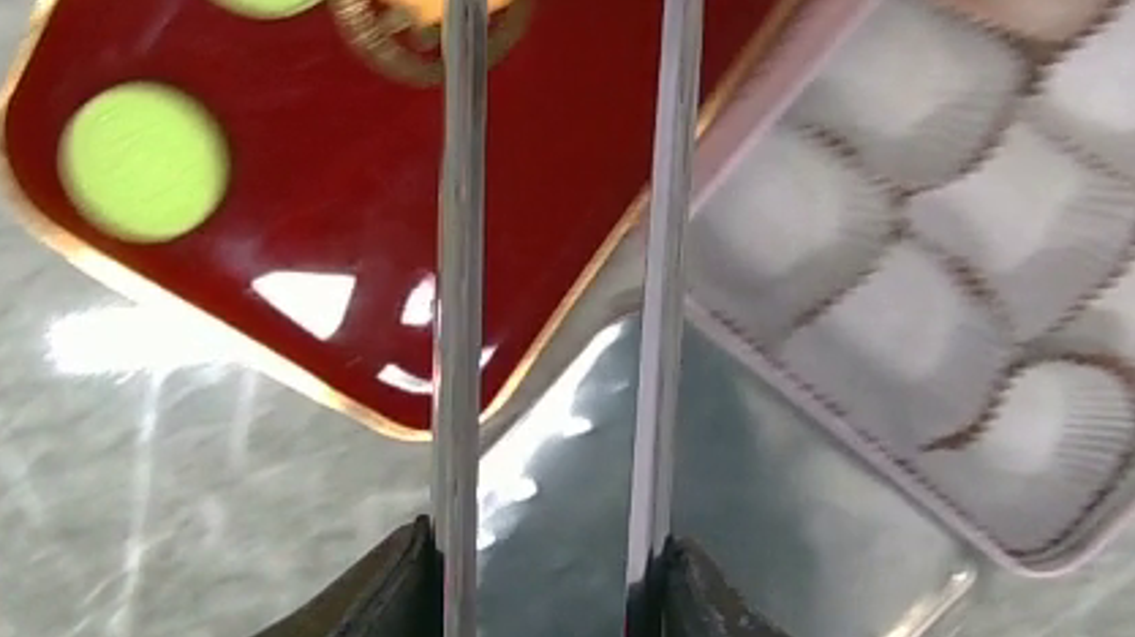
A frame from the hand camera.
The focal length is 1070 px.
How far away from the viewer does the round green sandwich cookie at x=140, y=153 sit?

The camera depth at the round green sandwich cookie at x=140, y=153 is 30.8 cm.

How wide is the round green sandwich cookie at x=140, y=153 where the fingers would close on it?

From the image, the width of the round green sandwich cookie at x=140, y=153 is estimated at 4.7 cm.

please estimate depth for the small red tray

The small red tray sits 32.1 cm from the camera.

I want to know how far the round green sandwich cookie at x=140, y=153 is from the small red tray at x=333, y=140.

A straight line from the round green sandwich cookie at x=140, y=153 to the small red tray at x=333, y=140 would be 5.5 cm long.

